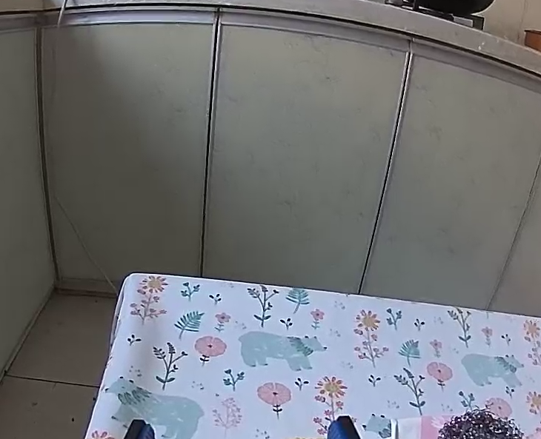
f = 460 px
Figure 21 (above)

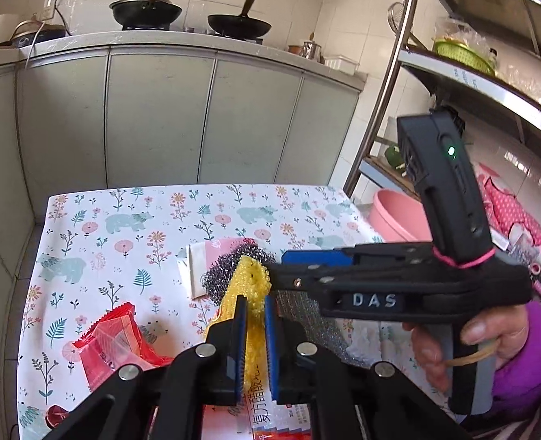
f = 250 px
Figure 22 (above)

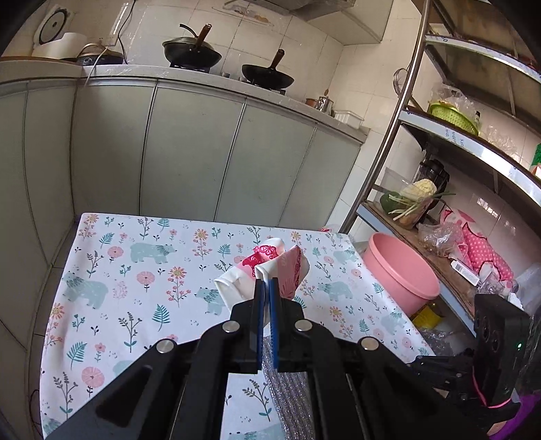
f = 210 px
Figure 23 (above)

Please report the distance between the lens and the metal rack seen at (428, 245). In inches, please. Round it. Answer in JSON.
{"value_in": 21}
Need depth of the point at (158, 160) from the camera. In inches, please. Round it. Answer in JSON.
{"value_in": 32}
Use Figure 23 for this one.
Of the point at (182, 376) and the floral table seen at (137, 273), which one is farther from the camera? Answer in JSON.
{"value": "floral table seen at (137, 273)"}
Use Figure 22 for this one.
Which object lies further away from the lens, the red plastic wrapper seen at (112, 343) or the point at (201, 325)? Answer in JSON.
{"value": "point at (201, 325)"}
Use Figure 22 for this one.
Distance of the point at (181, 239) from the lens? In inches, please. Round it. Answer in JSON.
{"value_in": 11}
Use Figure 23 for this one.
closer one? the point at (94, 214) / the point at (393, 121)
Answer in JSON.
{"value": "point at (94, 214)"}
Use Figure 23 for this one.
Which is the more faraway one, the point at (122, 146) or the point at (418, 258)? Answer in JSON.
{"value": "point at (122, 146)"}
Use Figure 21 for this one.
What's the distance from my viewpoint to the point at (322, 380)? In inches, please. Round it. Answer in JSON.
{"value_in": 12}
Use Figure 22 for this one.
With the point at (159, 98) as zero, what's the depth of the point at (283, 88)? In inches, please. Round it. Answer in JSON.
{"value_in": 8}
